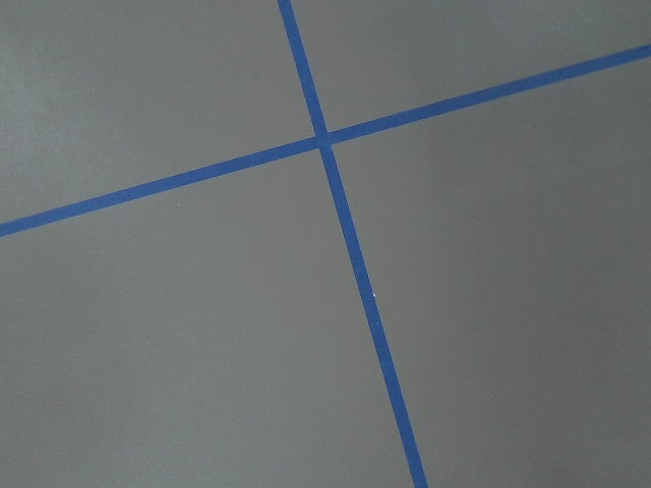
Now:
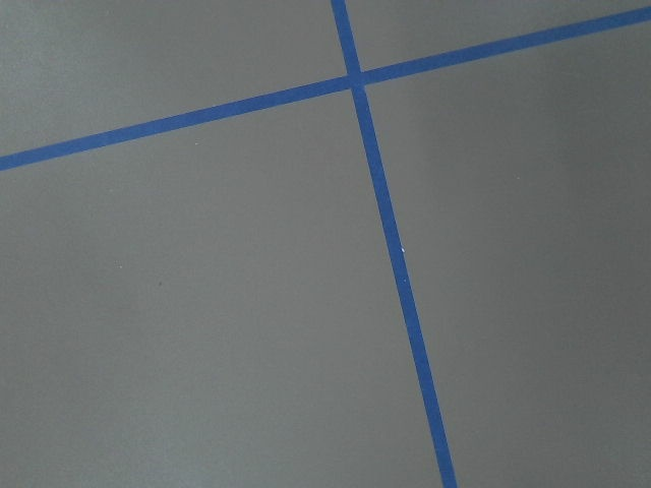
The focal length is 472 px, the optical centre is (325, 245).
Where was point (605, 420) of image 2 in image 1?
[576, 450]
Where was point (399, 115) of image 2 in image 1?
[365, 170]
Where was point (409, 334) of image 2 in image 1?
[384, 375]
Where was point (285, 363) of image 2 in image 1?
[268, 407]
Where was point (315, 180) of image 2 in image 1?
[290, 233]
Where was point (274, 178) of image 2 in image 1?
[251, 233]
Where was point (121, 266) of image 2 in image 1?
[112, 322]
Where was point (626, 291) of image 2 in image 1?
[587, 325]
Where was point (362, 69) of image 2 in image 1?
[329, 130]
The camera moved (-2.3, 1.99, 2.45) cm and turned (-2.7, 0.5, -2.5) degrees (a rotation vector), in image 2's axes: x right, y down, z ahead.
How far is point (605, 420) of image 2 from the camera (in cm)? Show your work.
In image 1: (576, 450)
Lens distortion: small
Corrected for the turn = (576, 450) rotated by (2.7, -0.5, 2.5) degrees = (557, 434)
Parallax in x = 557 − 605 = -48 px
Pixels from centre = 557 − 325 = 232 px
Depth = (focal length × move right − pixels from centre × move ahead) ÷ parallax = (472 × (-2.3) − 232 × 2.45) ÷ (-48) = (-1085.6 − 568.4) ÷ (-48) = -1654 ÷ (-48) = 34.5 cm
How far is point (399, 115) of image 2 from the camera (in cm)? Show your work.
In image 1: (365, 170)
Lens distortion: small
Corrected for the turn = (365, 170) rotated by (2.7, -0.5, 2.5) degrees = (365, 149)
Parallax in x = 365 − 399 = -34 px
Pixels from centre = 365 − 325 = 40 px
Depth = (focal length × move right − pixels from centre × move ahead) ÷ parallax = (472 × (-2.3) − 40 × 2.45) ÷ (-34) = (-1085.6 − 98) ÷ (-34) = -1183.6 ÷ (-34) = 34.8 cm
